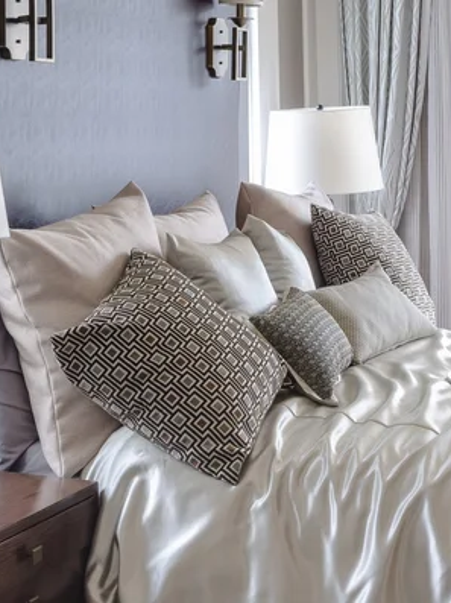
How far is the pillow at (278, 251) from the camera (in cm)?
331.6
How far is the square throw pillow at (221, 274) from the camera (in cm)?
285.0
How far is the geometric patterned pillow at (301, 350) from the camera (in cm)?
272.7
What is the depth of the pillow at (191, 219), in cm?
332.6
